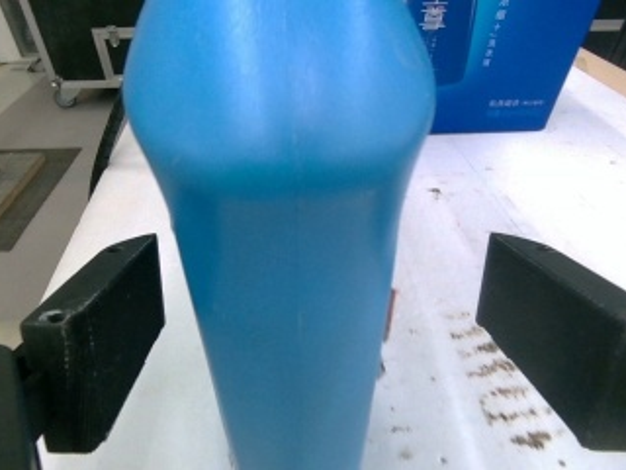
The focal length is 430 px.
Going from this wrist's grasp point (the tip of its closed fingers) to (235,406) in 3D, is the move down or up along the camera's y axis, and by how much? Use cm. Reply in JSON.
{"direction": "down", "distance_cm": 3.1}

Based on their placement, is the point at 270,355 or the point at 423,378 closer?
the point at 270,355

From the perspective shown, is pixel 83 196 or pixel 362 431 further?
pixel 83 196

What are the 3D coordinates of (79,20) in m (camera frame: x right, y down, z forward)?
(-0.896, -0.822, 1.558)

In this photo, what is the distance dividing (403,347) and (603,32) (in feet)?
4.856

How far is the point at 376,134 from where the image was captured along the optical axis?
5.5 cm

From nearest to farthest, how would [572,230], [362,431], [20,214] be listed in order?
[362,431] → [572,230] → [20,214]

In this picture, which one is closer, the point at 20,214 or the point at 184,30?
the point at 184,30

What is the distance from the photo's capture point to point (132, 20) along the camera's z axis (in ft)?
5.136

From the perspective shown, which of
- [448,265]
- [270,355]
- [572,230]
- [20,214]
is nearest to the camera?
[270,355]

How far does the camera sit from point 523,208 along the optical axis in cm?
30.6

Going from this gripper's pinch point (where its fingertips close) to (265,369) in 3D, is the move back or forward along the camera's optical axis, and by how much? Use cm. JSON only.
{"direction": "back", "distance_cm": 3.2}

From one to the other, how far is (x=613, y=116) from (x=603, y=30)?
44.66 inches

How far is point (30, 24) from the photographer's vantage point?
155.2cm

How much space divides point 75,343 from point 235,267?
27 millimetres

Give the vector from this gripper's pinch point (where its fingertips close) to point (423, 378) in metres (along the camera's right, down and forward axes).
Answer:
(0.051, 0.061, 0.091)

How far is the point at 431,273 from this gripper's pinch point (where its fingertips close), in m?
0.160

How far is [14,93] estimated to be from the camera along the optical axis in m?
1.919

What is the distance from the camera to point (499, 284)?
0.097 m

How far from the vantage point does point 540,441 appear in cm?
18.4

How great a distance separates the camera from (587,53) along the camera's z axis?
59.3 cm

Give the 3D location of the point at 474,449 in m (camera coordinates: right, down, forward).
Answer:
(0.066, 0.089, 0.180)

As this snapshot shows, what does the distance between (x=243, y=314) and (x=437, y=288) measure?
0.638 feet

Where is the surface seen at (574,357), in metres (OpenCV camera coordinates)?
(0.045, 0.021, 0.077)

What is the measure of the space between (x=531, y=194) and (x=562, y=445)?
0.186m

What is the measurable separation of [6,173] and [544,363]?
1.732 m

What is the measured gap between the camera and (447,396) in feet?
0.648
